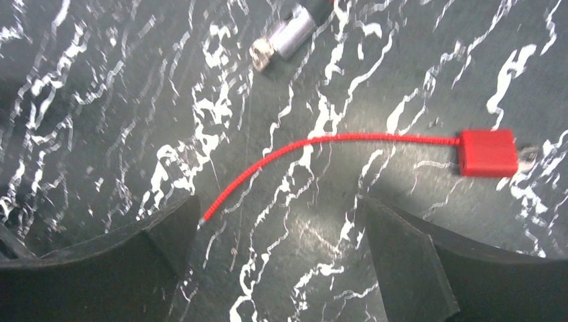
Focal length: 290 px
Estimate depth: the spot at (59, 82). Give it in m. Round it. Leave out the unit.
0.35
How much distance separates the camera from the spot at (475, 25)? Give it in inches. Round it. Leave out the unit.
9
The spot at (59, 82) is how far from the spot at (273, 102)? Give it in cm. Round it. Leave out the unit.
28
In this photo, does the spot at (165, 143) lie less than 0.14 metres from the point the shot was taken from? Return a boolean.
False
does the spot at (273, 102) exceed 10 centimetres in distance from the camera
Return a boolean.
True
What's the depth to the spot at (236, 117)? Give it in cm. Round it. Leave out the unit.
28
